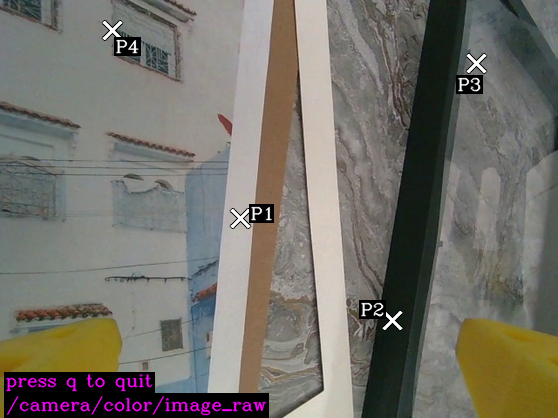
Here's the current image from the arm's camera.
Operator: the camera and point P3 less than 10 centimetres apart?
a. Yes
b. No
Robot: b
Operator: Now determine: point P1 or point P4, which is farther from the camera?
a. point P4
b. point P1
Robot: b
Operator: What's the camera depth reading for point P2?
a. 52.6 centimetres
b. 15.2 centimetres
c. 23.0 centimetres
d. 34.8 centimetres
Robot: c
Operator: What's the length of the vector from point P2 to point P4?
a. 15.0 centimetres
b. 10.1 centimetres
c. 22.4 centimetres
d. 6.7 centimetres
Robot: c
